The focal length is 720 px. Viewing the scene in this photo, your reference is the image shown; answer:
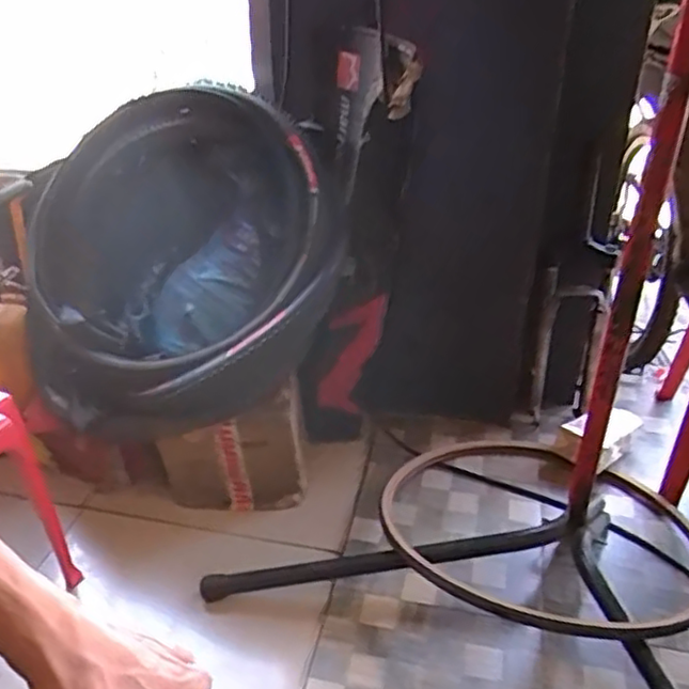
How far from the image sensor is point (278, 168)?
1.435m

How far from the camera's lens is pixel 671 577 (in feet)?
4.515

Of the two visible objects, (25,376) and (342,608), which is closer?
(342,608)

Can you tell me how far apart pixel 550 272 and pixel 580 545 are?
0.652 meters

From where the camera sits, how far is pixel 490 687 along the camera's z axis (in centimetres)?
119.4

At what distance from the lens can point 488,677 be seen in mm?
1205

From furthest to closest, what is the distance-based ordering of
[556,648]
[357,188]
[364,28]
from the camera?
[357,188]
[364,28]
[556,648]

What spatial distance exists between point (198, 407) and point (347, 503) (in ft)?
1.322

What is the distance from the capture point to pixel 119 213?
163.7cm

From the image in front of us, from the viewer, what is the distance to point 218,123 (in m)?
1.493

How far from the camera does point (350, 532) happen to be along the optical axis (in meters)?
1.527

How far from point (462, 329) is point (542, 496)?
0.443 meters

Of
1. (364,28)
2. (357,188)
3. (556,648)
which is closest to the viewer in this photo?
(556,648)

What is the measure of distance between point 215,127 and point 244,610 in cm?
97.0

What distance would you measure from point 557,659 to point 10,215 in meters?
1.445

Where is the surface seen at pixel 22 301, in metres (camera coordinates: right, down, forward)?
(-0.738, -0.098, 1.636)

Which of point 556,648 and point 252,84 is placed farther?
point 252,84

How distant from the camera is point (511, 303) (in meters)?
1.588

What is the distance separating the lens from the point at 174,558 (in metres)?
1.517

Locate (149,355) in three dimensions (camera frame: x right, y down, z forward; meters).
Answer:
(-0.395, 0.022, 1.445)

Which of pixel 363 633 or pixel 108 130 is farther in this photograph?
pixel 108 130

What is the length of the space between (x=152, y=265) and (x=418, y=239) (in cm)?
60.0

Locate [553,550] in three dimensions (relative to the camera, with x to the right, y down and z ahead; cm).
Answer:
(39.9, 39.3, 136.6)
